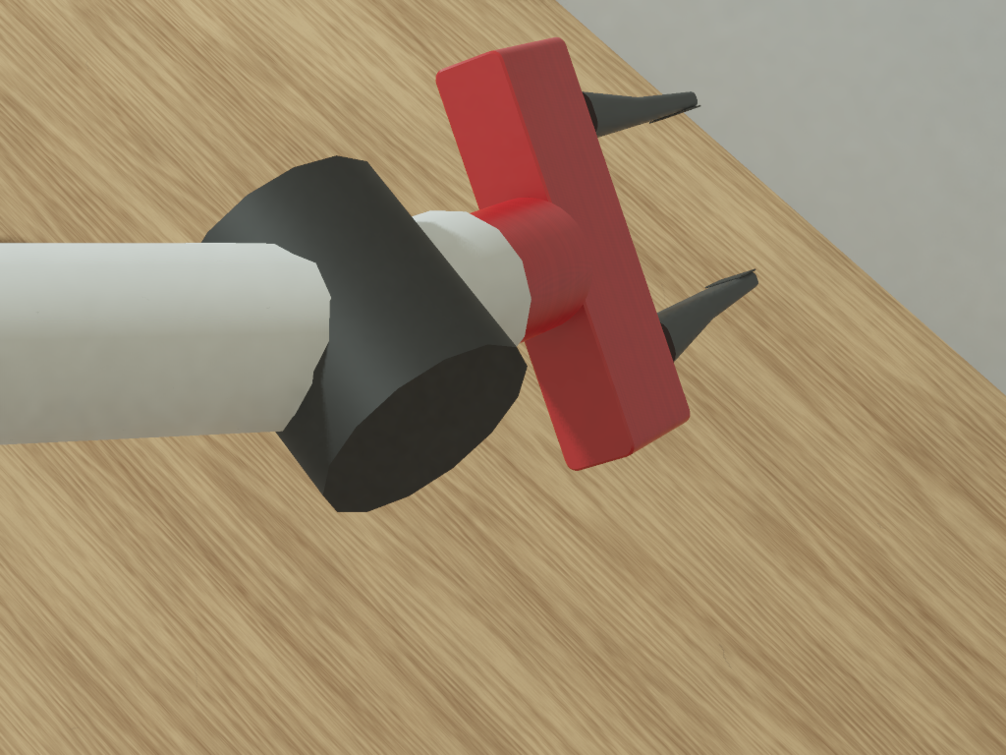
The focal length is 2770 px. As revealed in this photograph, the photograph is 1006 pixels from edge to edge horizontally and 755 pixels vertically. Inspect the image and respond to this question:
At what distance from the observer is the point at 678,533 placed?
1334 millimetres

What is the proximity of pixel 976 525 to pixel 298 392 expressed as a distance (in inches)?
24.15

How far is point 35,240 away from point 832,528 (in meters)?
0.429

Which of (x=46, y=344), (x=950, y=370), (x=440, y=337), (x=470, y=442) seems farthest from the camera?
(x=950, y=370)

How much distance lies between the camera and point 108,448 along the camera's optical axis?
4.453ft

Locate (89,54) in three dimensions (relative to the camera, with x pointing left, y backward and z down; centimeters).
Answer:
(21.8, -146.7, -17.1)

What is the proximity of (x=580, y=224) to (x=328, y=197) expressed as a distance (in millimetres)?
167

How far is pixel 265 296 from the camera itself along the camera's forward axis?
0.786m

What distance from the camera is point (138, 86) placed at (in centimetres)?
145.7

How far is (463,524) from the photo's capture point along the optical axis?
52.63 inches

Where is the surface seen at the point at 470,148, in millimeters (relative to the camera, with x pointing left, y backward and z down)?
(11, -957, -79)

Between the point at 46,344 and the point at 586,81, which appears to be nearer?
the point at 46,344

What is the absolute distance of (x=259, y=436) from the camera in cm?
136.0

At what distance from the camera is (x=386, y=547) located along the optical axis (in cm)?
133.2

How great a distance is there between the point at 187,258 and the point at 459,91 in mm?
197

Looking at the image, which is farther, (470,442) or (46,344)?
(470,442)

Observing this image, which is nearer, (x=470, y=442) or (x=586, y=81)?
(x=470, y=442)

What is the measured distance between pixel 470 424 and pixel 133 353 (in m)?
0.120

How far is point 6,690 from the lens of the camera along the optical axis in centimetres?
129.8

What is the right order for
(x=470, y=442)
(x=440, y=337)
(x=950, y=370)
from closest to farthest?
(x=440, y=337)
(x=470, y=442)
(x=950, y=370)

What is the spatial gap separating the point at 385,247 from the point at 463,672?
1.711 ft

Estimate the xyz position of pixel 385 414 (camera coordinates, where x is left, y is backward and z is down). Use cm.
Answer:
(3.4, -79.3, 1.1)

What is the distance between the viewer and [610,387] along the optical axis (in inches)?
37.50
